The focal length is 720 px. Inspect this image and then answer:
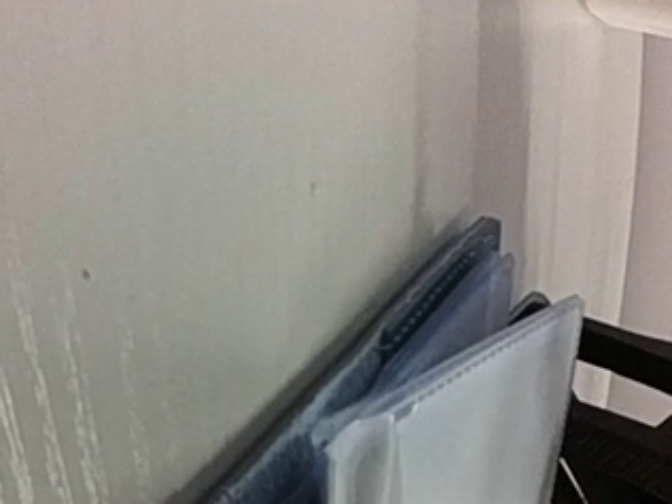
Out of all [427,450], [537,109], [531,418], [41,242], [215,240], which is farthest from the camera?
[537,109]

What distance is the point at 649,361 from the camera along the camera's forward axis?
0.18 meters

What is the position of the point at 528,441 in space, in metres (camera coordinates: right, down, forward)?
(0.038, 0.036, 0.134)

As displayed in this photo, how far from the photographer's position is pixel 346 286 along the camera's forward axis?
0.339 ft

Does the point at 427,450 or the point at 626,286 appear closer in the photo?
the point at 427,450

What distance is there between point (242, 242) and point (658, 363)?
0.14 m

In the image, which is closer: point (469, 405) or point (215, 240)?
point (215, 240)

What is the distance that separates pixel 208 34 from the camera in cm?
6.9

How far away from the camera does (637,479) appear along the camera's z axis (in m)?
0.14

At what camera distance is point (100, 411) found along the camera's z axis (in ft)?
0.20

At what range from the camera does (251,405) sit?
0.08m

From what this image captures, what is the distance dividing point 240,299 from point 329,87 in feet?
0.10

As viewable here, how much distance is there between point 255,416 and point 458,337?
5.5 cm

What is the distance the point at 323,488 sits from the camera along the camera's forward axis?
0.285 feet

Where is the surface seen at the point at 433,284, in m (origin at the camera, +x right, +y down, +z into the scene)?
(0.017, 0.006, 0.127)

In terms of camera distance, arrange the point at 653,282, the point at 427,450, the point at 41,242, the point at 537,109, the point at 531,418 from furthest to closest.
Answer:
1. the point at 653,282
2. the point at 537,109
3. the point at 531,418
4. the point at 427,450
5. the point at 41,242

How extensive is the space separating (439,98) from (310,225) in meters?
0.05

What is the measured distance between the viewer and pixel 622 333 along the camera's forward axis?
0.602 ft

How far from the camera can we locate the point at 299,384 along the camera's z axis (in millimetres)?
94

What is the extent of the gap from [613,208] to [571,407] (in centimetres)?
35.8

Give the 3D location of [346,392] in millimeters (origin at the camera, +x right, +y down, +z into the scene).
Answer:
(1, 19, 99)

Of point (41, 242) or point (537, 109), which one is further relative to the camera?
point (537, 109)
